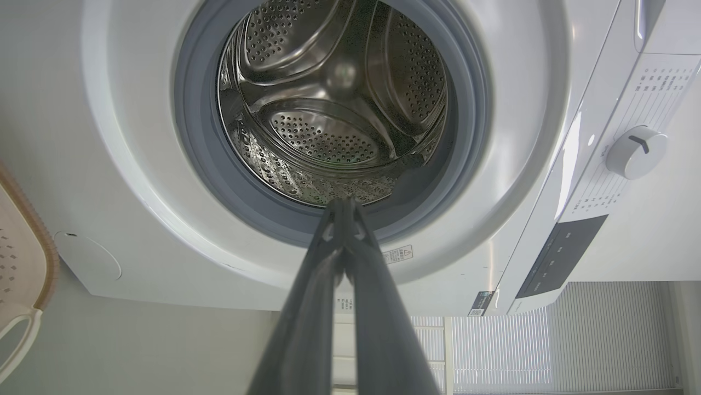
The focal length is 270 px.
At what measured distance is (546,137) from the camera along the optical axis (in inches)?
11.02

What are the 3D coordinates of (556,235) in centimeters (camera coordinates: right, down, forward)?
(27.8, 5.9, 35.4)

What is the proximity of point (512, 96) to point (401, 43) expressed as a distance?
1.251 ft

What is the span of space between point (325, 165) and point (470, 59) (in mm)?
544

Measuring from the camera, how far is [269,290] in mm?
428

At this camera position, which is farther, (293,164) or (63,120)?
(293,164)

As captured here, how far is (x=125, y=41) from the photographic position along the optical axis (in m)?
0.263

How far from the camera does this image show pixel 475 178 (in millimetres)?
325

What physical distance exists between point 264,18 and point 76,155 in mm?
448

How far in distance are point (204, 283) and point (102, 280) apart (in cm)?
19.1

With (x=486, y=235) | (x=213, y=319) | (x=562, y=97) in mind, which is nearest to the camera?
(x=562, y=97)

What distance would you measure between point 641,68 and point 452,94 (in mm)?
179

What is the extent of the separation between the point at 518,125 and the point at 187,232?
44.2cm

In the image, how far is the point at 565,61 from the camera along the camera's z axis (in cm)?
24.0

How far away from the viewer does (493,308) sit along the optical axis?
432 millimetres

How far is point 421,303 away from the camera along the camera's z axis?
0.429 m

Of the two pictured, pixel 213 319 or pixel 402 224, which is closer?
pixel 402 224

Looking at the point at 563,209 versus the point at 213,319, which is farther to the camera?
the point at 213,319

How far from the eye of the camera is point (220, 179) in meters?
0.346

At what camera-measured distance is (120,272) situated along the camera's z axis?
432mm

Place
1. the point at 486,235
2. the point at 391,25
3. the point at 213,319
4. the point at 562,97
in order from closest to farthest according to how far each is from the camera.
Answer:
1. the point at 562,97
2. the point at 486,235
3. the point at 391,25
4. the point at 213,319

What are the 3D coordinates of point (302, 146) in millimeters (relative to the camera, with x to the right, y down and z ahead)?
(-124, -120, 734)

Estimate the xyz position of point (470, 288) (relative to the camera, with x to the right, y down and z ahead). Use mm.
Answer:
(184, 146, 405)
